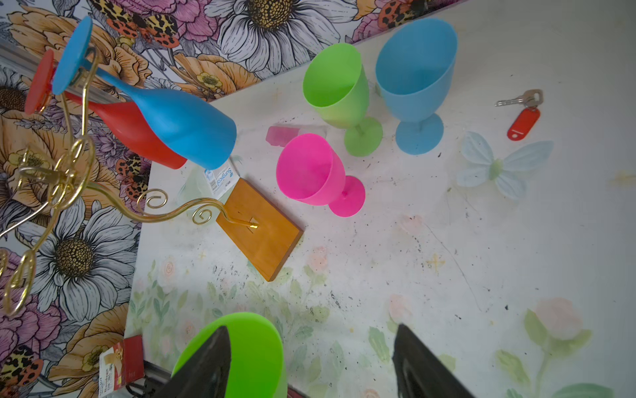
* **hand lateral shift for the pale butterfly near (x=528, y=158) (millimetres; positive means right):** 303
* **Euclidean distance to the red tag near (x=528, y=116) from fingertips (millimetres):** 422
* **depth reading for the pale butterfly near (x=528, y=158) (millimetres):** 314
